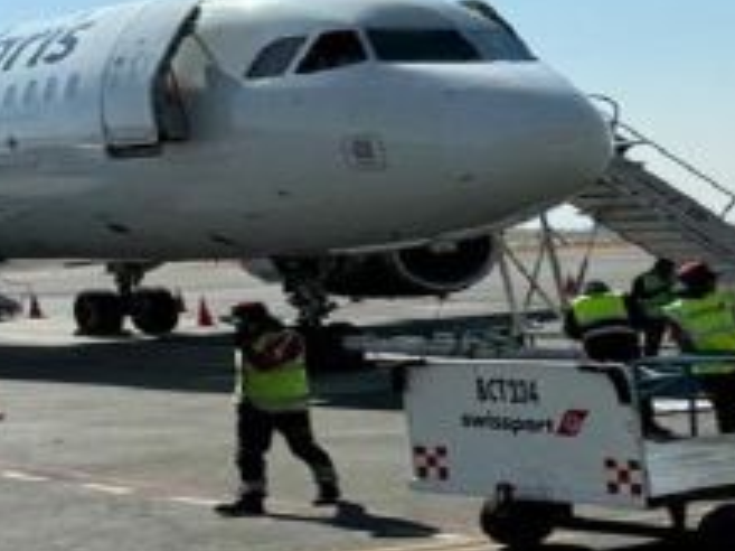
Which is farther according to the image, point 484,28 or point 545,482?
point 484,28

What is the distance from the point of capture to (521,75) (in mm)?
21716

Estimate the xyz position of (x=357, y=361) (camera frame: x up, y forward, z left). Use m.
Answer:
(-1.02, 25.17, 0.12)

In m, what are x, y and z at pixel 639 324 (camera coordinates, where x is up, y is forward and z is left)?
(-0.43, 18.47, -2.39)

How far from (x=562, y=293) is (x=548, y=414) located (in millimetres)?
14029

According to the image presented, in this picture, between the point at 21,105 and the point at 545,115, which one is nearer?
the point at 545,115

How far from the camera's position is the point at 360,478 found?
14.8 m

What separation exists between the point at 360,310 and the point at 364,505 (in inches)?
1024

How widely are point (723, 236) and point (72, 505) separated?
49.7ft

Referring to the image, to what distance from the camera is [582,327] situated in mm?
15581

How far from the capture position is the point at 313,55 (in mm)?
22163

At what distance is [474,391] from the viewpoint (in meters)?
11.5

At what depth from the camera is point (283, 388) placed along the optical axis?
13781 mm

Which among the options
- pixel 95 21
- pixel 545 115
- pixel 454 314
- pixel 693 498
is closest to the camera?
pixel 693 498

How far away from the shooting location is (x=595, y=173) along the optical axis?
71.4 feet

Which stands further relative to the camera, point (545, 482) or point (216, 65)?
point (216, 65)

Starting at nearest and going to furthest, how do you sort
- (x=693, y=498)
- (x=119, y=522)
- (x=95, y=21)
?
1. (x=693, y=498)
2. (x=119, y=522)
3. (x=95, y=21)

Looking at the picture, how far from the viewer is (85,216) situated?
25664mm

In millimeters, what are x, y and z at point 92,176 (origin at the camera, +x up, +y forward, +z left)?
(1139, 24950, 3161)

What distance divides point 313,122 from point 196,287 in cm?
4648

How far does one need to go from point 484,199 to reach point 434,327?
38.0 feet

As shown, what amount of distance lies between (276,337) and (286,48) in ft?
29.4

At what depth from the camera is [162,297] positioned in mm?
33767
